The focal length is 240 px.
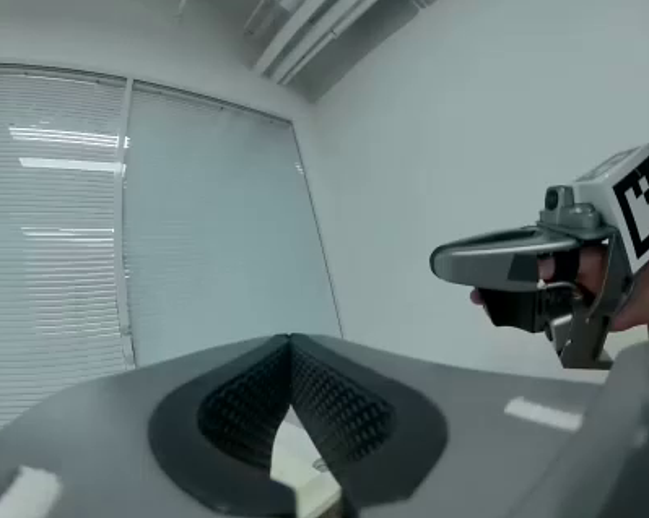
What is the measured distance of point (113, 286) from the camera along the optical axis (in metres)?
0.696

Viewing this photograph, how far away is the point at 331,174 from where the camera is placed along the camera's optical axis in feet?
5.371

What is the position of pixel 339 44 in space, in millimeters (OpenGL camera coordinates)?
(168, 1761, -1578)

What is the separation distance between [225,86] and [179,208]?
0.857 meters

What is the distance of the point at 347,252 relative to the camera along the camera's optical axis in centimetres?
153.7

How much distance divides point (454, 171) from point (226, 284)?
124.8 cm

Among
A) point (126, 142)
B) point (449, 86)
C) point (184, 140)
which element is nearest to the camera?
point (126, 142)

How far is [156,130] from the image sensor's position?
0.882 m

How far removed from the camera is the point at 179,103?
0.979 m

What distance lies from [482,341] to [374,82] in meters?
1.679

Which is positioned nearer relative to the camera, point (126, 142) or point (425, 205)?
point (126, 142)

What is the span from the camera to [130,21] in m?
0.725

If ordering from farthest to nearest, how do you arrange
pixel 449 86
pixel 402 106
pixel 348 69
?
pixel 348 69, pixel 402 106, pixel 449 86

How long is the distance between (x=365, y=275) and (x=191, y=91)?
1428mm

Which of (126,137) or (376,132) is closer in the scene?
(126,137)

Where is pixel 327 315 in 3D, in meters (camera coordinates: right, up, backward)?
(0.021, -0.335, -1.448)

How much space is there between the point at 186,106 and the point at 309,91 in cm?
115.4

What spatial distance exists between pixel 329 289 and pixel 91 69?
1.724 m

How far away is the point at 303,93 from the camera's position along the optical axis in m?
1.717

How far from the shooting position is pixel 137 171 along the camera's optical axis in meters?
0.808

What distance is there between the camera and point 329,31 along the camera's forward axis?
1247 mm

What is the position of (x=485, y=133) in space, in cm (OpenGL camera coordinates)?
(83.5, 60.1, -104.2)

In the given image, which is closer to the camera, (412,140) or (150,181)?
(150,181)
